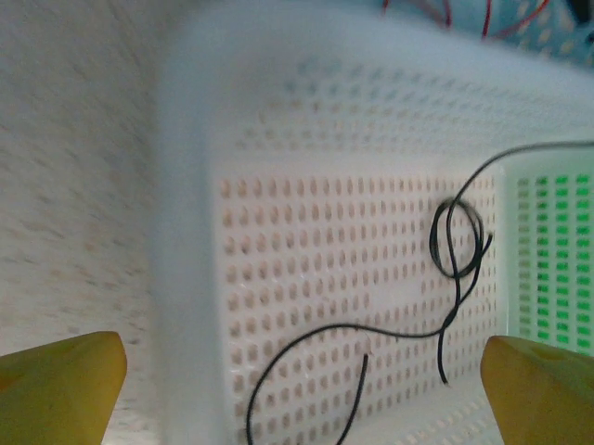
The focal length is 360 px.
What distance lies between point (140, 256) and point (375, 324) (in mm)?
162

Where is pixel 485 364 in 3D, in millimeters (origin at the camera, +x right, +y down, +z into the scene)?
(49, 37, 92)

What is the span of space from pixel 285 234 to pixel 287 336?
62 mm

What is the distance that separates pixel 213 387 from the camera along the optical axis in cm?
19.6

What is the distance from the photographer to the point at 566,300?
0.928 feet

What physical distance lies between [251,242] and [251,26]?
12.4 centimetres

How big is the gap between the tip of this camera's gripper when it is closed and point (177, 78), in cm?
8.4

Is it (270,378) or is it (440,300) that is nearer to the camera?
(270,378)

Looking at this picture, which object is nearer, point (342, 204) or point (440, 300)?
point (342, 204)

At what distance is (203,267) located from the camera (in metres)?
0.191

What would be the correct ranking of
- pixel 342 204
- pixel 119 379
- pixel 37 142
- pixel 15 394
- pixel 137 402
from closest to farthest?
pixel 15 394, pixel 119 379, pixel 37 142, pixel 137 402, pixel 342 204

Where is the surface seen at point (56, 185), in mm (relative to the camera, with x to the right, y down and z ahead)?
(-106, -16, 157)

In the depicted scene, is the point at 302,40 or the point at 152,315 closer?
the point at 302,40

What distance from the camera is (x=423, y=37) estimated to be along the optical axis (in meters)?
0.132

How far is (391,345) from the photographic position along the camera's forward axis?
26.1 cm

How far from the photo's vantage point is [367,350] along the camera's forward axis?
24.9 centimetres

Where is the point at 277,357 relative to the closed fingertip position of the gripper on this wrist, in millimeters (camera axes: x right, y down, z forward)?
(-13, 46, 121)

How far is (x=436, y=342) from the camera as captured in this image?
0.935 feet

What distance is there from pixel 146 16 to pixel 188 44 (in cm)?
11.0

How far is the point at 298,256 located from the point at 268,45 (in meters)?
0.135

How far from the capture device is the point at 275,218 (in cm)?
21.2

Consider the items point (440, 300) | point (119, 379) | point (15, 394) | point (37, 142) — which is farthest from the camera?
point (440, 300)

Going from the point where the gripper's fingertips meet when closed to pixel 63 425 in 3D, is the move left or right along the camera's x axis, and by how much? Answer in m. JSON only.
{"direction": "left", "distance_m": 0.048}

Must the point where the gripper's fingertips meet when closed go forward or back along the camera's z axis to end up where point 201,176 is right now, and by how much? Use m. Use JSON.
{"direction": "forward", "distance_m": 0.064}

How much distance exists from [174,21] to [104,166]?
0.084 metres

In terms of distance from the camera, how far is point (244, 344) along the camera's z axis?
0.204 m

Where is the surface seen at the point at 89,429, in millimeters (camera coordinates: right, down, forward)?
(-47, 47, 81)
